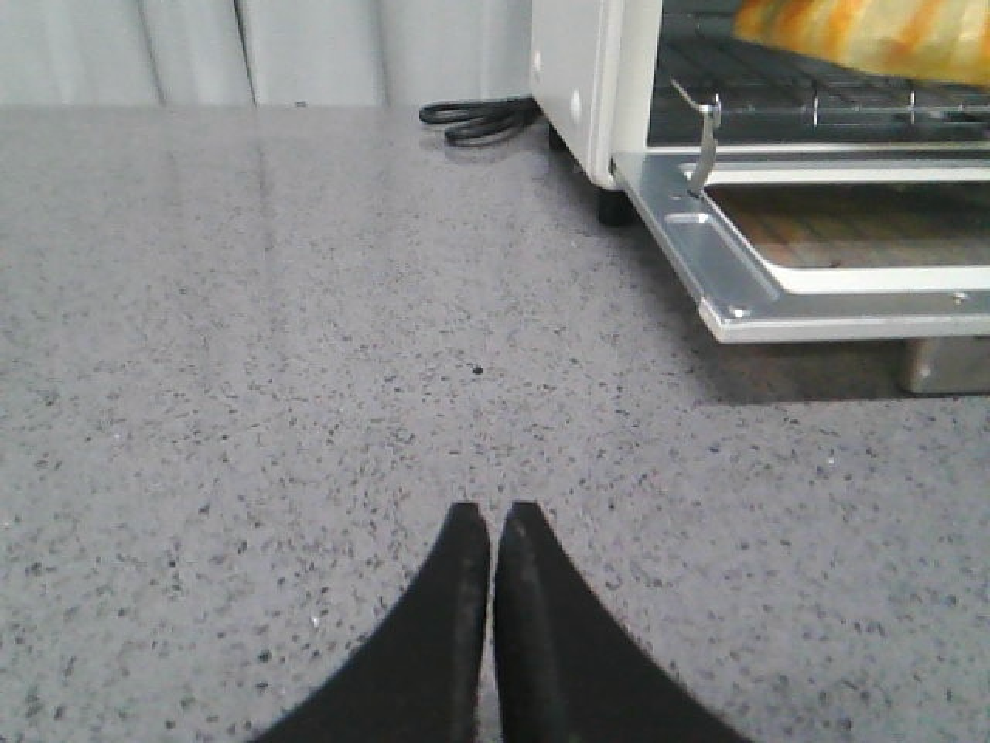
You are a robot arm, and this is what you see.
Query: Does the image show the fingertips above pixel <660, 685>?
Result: yes
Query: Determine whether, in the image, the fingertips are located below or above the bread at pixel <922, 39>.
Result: below
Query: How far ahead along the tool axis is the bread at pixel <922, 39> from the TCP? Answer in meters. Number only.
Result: 0.251
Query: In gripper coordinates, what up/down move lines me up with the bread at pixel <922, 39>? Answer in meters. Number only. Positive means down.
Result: -0.077
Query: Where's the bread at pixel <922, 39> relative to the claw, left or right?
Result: right
